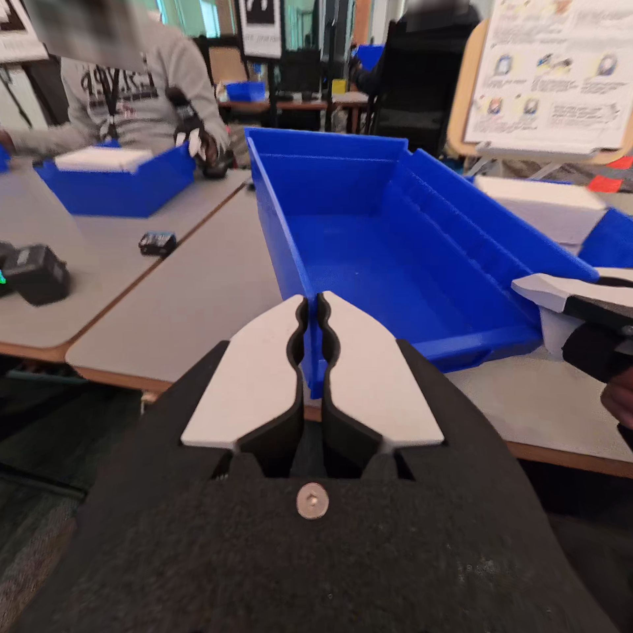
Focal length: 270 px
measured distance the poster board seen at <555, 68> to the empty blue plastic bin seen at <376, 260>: 570 mm
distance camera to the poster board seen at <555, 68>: 499 mm
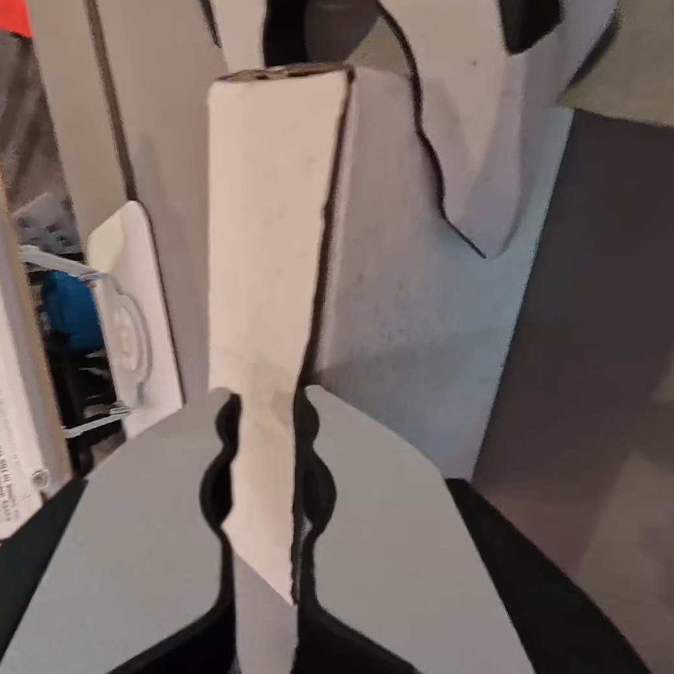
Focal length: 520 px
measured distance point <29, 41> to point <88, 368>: 1619 mm
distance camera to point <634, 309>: 183 mm
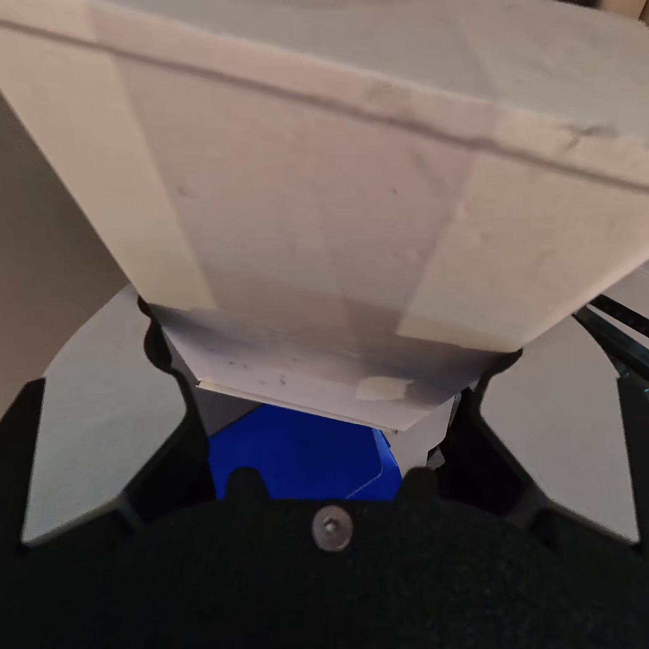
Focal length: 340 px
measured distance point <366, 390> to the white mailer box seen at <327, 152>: 90 mm
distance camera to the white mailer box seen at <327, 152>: 46 mm
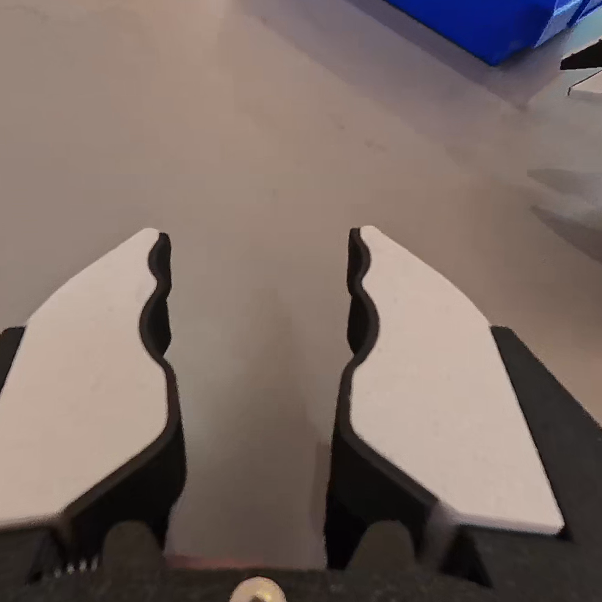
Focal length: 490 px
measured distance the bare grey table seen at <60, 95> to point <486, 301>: 252 mm
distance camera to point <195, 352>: 199 mm
